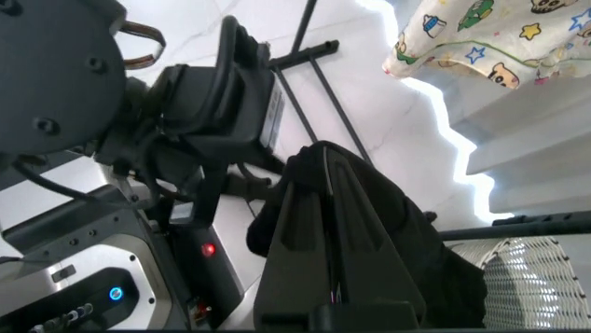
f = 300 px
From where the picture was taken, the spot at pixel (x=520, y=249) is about 67.9 centimeters away.
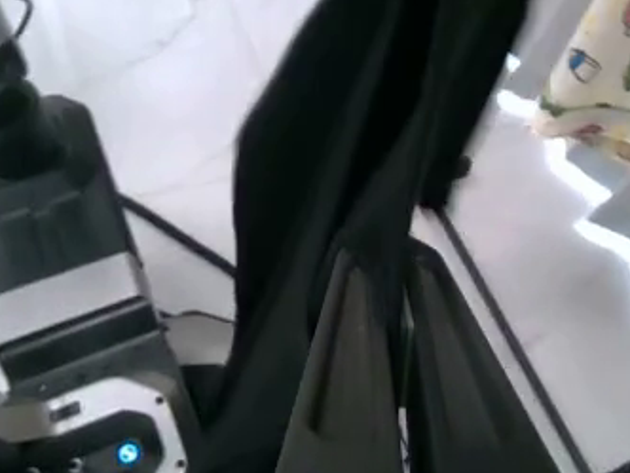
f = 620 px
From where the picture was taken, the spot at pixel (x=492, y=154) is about 141.8 centimeters away.
